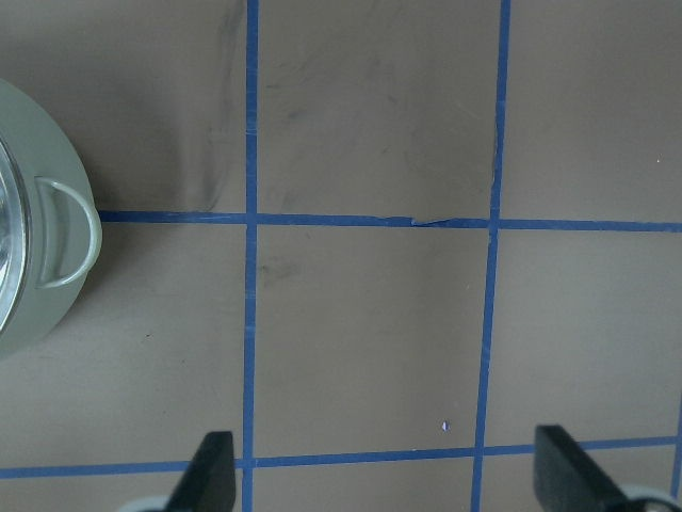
> How much lateral travel brings the tool tip in line with the lid? (Unit: centimeters) Round it.
Roughly 21 centimetres to the left for the lid.
> how far do I still have to push forward to be even with the lid
(Unit: centimeters) Round it.
About 15 centimetres along the axis.
> Should the gripper go up or down in the onboard camera view so it's aimed squarely at the lid?
Up in the wrist-cam view.
